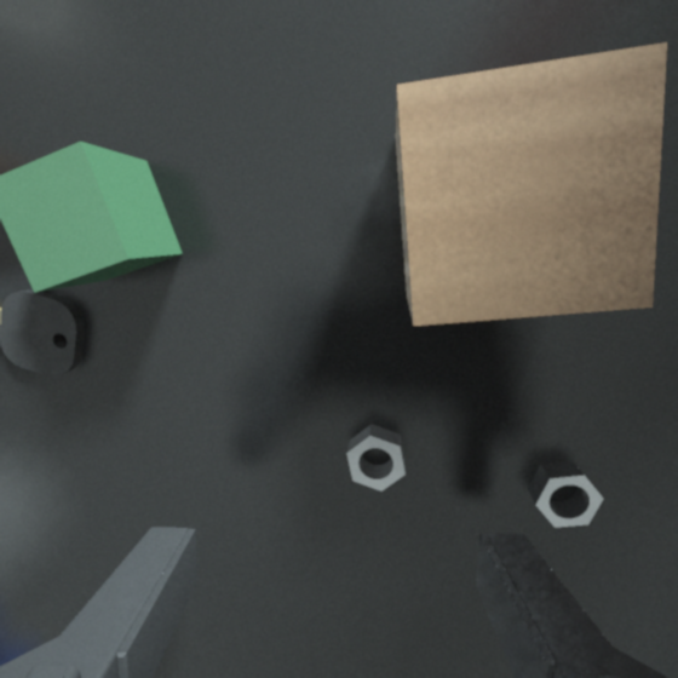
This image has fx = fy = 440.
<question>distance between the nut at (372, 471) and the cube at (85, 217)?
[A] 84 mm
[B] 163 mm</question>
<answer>A</answer>
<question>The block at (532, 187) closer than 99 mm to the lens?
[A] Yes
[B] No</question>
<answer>A</answer>
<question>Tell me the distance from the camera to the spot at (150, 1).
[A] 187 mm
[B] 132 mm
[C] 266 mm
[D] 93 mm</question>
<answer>D</answer>
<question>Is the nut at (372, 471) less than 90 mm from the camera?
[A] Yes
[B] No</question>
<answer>B</answer>
